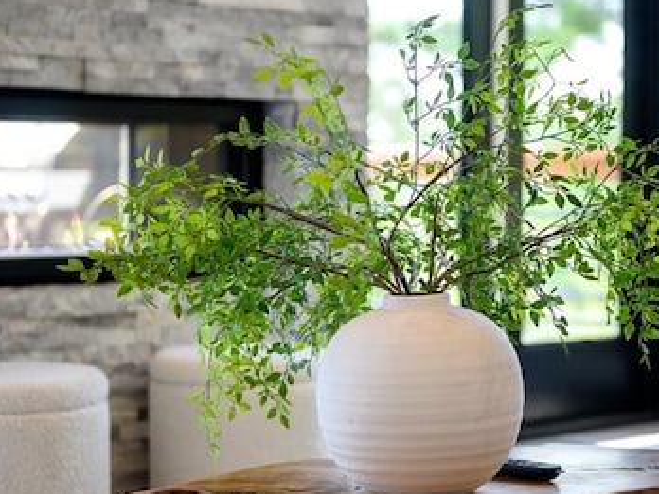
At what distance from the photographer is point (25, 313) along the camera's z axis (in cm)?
391

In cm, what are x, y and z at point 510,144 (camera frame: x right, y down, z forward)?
(25, -14, 232)

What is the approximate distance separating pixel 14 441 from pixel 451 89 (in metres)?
1.50

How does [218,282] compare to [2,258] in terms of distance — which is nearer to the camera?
[218,282]

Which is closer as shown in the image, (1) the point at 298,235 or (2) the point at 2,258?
(1) the point at 298,235

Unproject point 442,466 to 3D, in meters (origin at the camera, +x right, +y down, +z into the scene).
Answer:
(0.14, 0.27, 2.11)

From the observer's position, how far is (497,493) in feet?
7.40

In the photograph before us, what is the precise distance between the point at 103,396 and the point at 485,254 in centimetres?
149

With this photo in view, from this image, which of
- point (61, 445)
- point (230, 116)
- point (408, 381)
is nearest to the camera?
point (408, 381)

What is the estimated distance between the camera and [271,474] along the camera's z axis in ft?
7.86

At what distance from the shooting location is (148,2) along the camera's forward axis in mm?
4095

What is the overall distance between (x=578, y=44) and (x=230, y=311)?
353cm

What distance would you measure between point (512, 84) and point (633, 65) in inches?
133

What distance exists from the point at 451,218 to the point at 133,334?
1.92 metres

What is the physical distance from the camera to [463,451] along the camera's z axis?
2.11m

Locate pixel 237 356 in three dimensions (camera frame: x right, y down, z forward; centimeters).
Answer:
(-12, 14, 226)

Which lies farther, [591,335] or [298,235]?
[591,335]

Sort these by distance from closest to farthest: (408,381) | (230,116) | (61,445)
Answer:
1. (408,381)
2. (61,445)
3. (230,116)

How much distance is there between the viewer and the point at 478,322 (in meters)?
2.15

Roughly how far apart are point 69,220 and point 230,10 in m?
0.66

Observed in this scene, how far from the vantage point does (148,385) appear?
13.6 feet

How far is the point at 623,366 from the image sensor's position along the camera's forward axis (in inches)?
223

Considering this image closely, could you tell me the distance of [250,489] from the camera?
228cm
